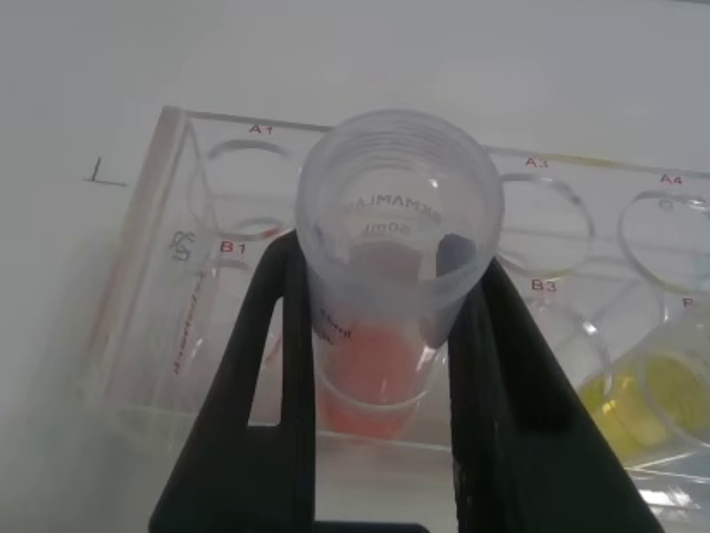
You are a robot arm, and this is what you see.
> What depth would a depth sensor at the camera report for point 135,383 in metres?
0.183
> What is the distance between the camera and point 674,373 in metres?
0.144
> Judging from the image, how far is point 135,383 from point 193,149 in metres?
0.100
